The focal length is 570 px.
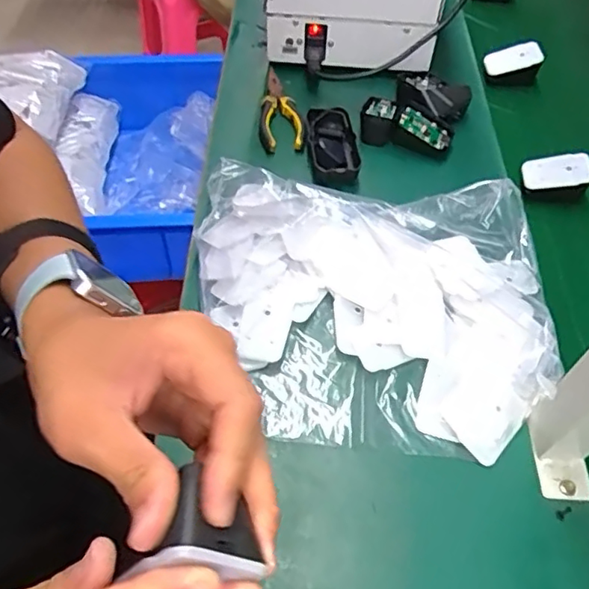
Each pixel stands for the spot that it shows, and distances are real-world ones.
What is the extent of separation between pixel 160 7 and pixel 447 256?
53.68 inches

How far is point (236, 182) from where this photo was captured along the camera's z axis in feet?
1.972

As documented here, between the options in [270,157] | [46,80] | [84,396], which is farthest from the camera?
[46,80]

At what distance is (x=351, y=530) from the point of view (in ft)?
1.384

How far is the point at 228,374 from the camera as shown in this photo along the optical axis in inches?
8.94

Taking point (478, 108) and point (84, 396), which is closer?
point (84, 396)

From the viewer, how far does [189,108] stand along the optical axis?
0.909m

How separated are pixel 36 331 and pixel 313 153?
1.389ft

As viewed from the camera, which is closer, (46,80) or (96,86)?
(46,80)

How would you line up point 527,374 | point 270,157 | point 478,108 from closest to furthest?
1. point 527,374
2. point 270,157
3. point 478,108

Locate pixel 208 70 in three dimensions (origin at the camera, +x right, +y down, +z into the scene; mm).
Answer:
(-146, -383, 970)

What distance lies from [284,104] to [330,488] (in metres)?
0.464

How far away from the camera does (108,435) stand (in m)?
0.223

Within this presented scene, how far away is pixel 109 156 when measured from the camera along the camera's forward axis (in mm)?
1001

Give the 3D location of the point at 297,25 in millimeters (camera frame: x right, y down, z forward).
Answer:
(3, -336, 710)

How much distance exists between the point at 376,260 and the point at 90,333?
33.2 cm

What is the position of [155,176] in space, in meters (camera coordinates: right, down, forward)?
(-0.234, -0.199, 0.952)

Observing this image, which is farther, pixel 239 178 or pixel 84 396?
pixel 239 178

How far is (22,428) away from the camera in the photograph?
1.231 ft

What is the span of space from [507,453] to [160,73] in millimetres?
855

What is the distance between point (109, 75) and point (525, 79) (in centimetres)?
70.0

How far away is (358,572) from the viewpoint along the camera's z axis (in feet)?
1.332

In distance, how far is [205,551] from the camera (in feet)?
0.649
